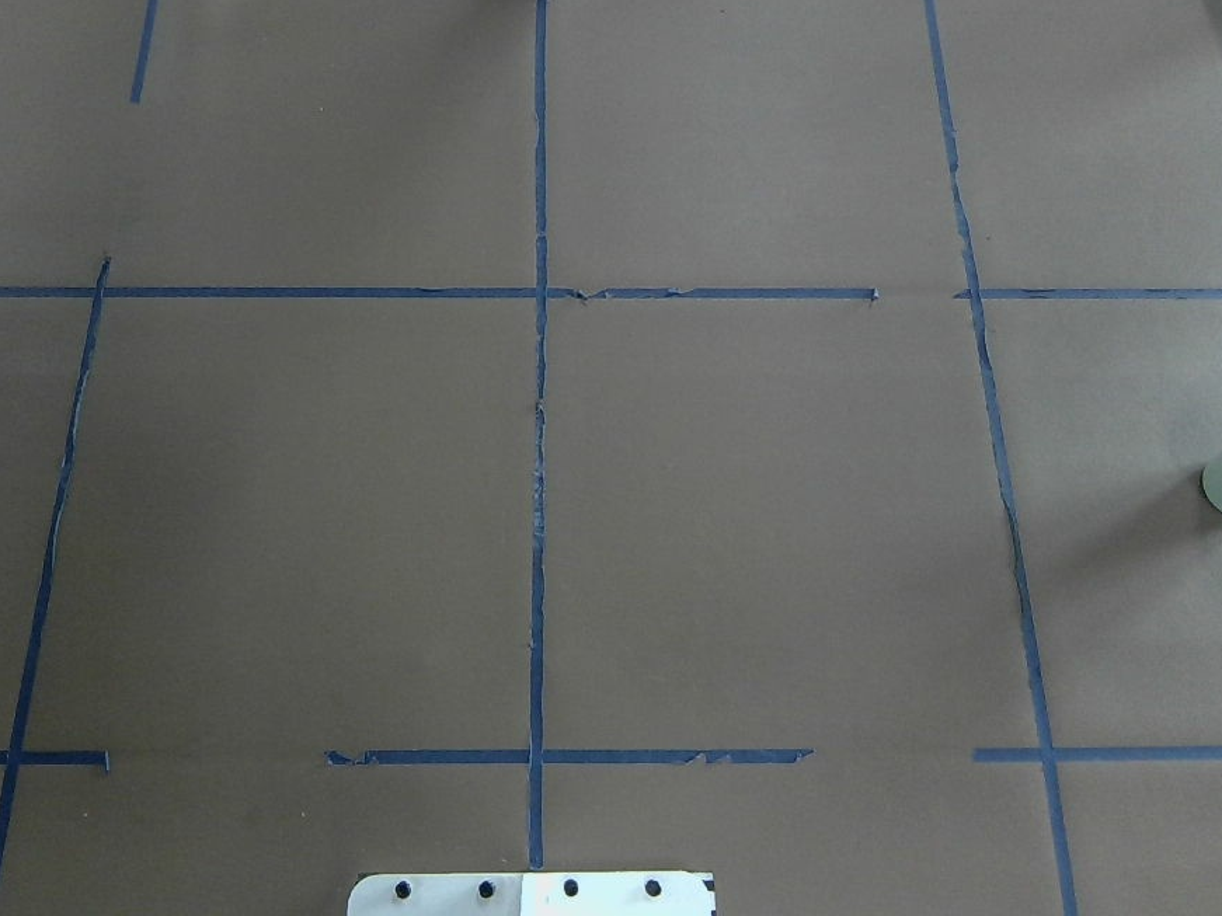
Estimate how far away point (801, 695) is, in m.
0.772
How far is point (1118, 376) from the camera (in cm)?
87.1
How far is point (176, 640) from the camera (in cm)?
78.8
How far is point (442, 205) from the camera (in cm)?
93.1
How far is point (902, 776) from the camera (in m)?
0.755
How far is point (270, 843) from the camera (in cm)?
73.3
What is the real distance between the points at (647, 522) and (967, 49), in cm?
60.1
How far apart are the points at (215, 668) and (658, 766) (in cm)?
36.0
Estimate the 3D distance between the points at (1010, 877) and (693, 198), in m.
0.625
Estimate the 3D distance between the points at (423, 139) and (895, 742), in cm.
68.6
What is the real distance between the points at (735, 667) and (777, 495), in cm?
14.8
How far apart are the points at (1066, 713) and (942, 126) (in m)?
0.559
